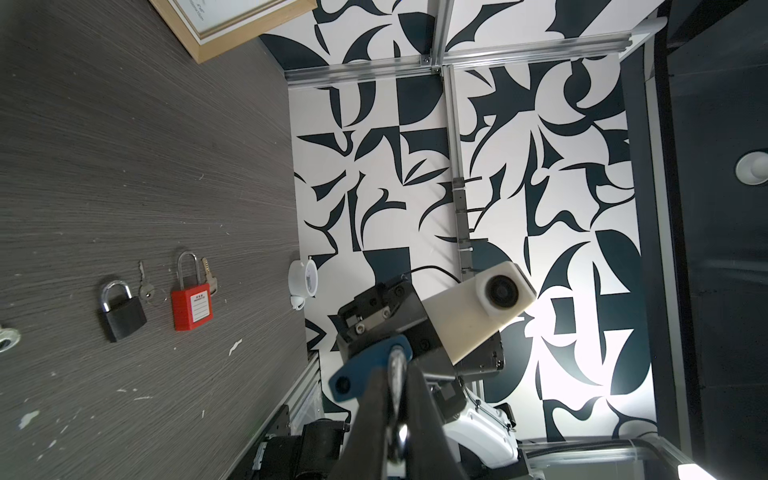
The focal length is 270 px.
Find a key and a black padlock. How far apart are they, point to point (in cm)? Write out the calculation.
Key: at (212, 281), depth ≈ 38.3 cm
Black padlock: at (126, 319), depth ≈ 25.6 cm
Offset in the image plane ≈ 1.2 cm
Depth offset = 38.3 − 25.6 = 12.7 cm
Total distance = √(offset in the image plane² + depth offset²) = √(1.2² + 12.7²) = 12.8 cm
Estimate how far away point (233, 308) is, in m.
0.43
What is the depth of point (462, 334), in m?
0.19
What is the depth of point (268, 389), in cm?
50.7
